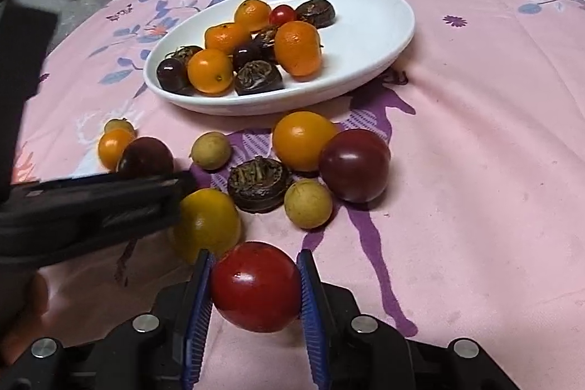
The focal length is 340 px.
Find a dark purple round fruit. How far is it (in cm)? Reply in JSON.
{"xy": [354, 161], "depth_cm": 16.5}
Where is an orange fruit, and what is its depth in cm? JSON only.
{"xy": [302, 133], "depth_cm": 19.3}
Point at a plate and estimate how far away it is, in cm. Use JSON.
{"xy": [373, 28], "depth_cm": 29.6}
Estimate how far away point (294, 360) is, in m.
0.135
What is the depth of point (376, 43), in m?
0.277
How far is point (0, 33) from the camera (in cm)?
9.0
